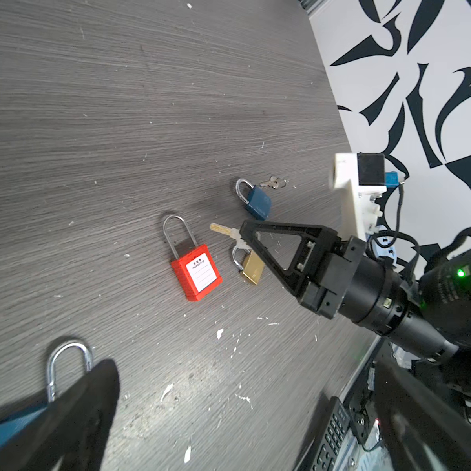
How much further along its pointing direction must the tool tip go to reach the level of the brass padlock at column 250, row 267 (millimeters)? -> 221 millimeters.
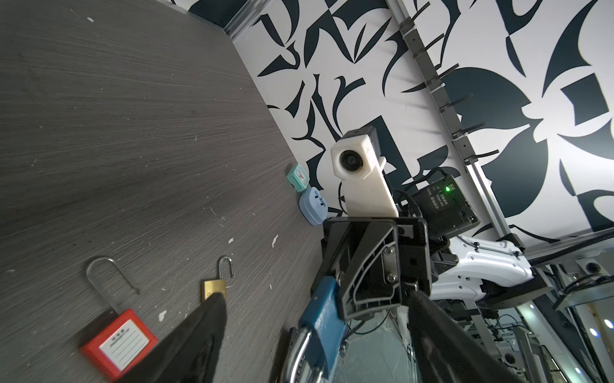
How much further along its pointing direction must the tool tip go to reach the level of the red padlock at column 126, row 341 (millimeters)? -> 63 millimeters.
